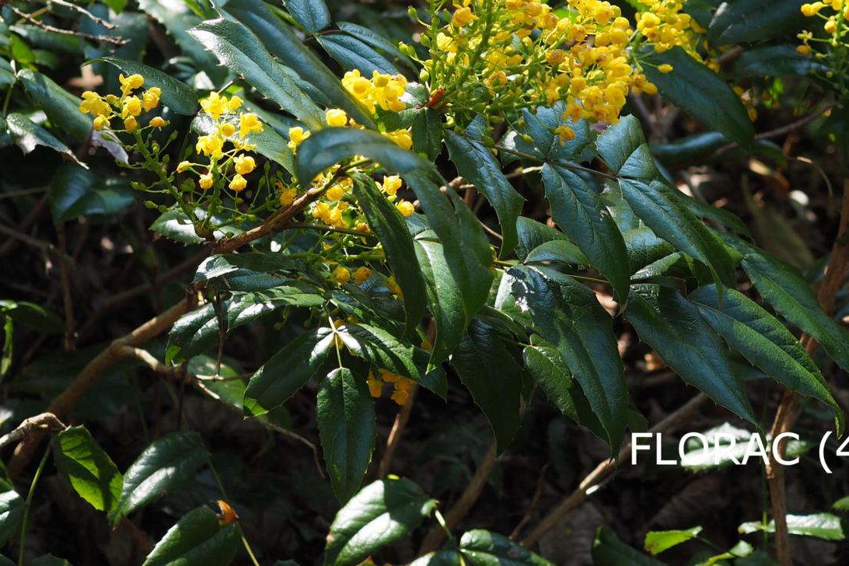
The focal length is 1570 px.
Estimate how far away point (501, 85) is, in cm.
57.1
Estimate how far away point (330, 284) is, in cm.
59.0
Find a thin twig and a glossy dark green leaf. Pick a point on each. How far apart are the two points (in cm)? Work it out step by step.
Thin twig: at (603, 475), depth: about 72.5 cm
Glossy dark green leaf: at (451, 263), depth: about 51.1 cm
Gap in the image plane: about 13.5 cm
Depth gap = 72.5 - 51.1 = 21.4 cm
Straight-line distance = sqrt(gap in the image plane^2 + depth gap^2) = sqrt(13.5^2 + 21.4^2) = 25.3 cm
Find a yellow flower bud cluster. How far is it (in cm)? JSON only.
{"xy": [523, 27], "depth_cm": 57.6}
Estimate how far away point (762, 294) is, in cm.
63.0
